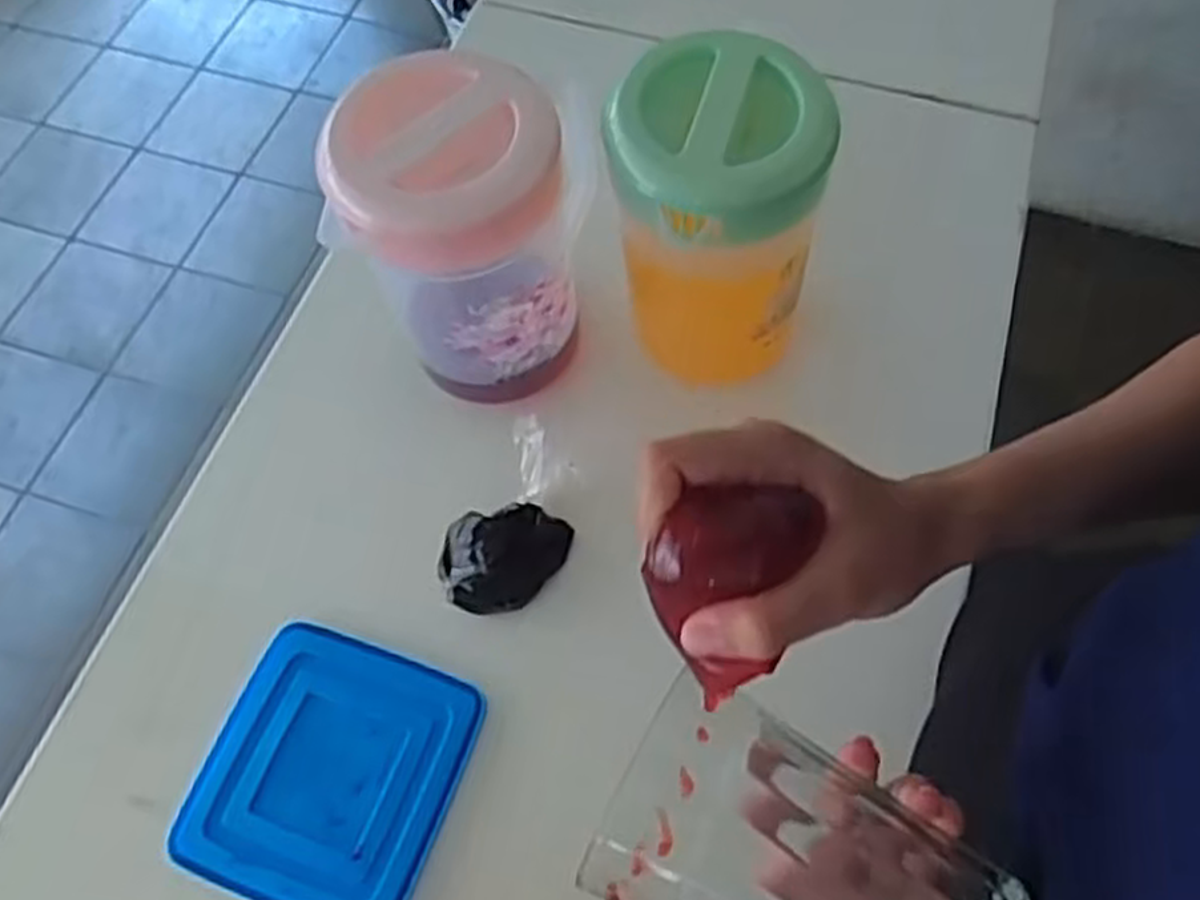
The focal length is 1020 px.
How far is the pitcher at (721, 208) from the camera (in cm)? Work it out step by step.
Edge pixels: (759, 35), (672, 377)
Physical size ~ 21.8 cm
Size in pixels = sqrt((759 - 672)**2 + (377 - 35)**2) = 353 px
Distance from the camera = focal length * physical size / size in pixels = 1020 * 21.8 / 353 = 63.0 cm
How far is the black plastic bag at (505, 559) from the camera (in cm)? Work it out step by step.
Edge pixels: (438, 558), (568, 558)
Physical size ~ 8.0 cm
Size in pixels = 568 - 438 = 130 px
Distance from the camera = focal length * physical size / size in pixels = 1020 * 8.0 / 130 = 62.8 cm
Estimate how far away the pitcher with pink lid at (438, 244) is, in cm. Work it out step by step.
Edge pixels: (460, 50), (460, 398)
Physical size ~ 21.0 cm
Size in pixels = 398 - 50 = 348 px
Distance from the camera = focal length * physical size / size in pixels = 1020 * 21.0 / 348 = 61.6 cm
